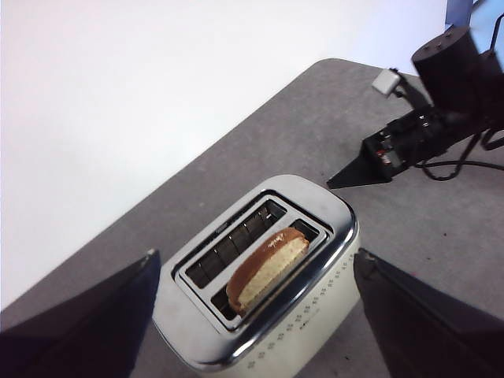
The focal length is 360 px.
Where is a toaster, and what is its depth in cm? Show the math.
Pixel: (270, 342)
Edge pixels: (186, 363), (346, 203)
Apparent size = √((346 - 186)² + (363 - 203)²) = 226 px
True size ≈ 24.6 cm
Distance = focal length × true size / apparent size = 360 × 24.6 / 226 = 39.2 cm
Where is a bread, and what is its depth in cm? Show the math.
Pixel: (273, 259)
Edge pixels: (229, 303), (300, 232)
Apparent size = √((300 - 229)² + (303 - 232)²) = 100 px
True size ≈ 10.2 cm
Distance = focal length × true size / apparent size = 360 × 10.2 / 100 = 36.7 cm
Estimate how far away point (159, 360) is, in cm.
54.2
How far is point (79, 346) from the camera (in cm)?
8.0
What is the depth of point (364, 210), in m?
0.639
